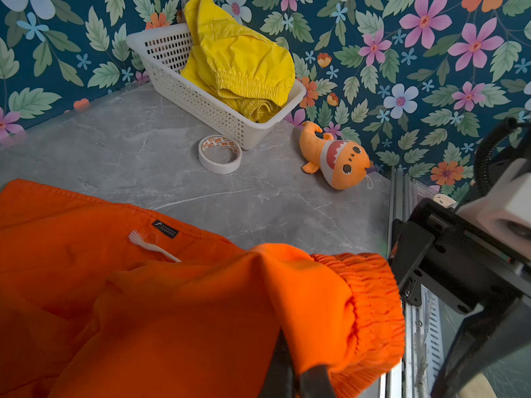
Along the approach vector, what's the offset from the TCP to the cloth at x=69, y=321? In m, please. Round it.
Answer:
0.12 meters ahead.
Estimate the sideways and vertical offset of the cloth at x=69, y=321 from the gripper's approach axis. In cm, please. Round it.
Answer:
It's 28 centimeters to the left and 16 centimeters down in the gripper's frame.
